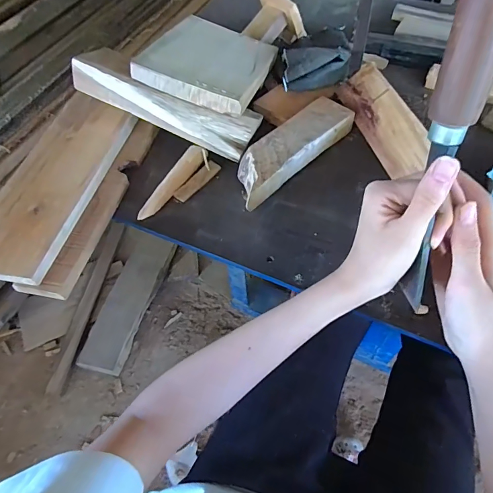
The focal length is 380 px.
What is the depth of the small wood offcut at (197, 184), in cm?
46.8
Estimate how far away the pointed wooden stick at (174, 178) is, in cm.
45.7
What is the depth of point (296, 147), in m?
0.452
